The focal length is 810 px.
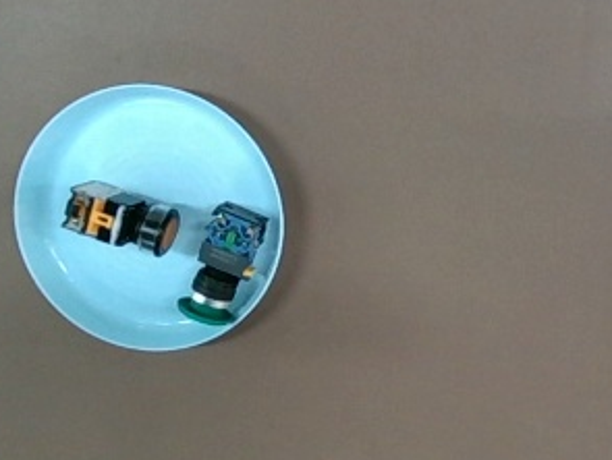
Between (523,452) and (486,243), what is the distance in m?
0.158

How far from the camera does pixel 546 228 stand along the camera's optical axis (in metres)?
0.539

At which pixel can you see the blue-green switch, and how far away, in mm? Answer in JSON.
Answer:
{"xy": [227, 253], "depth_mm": 552}

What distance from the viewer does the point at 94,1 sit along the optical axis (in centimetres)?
56.7

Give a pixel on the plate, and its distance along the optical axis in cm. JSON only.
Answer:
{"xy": [127, 146], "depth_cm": 57.9}

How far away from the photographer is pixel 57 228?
60.1cm

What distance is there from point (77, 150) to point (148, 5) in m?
0.112

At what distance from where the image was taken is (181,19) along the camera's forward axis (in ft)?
1.829

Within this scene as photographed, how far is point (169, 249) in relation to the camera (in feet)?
1.926

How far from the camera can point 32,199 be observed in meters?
0.589

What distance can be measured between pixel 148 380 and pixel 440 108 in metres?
0.290

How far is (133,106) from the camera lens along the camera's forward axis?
0.571 m

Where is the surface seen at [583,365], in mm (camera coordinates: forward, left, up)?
(553, -197, -97)

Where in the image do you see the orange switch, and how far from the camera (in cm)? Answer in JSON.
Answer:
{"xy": [108, 220], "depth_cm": 55.4}

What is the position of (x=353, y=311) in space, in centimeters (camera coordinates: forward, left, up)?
(57.7, -3.5, -5.8)

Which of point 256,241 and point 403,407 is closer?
point 256,241

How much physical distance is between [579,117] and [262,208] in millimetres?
226

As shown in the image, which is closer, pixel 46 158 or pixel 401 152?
pixel 401 152

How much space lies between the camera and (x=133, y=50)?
568 millimetres
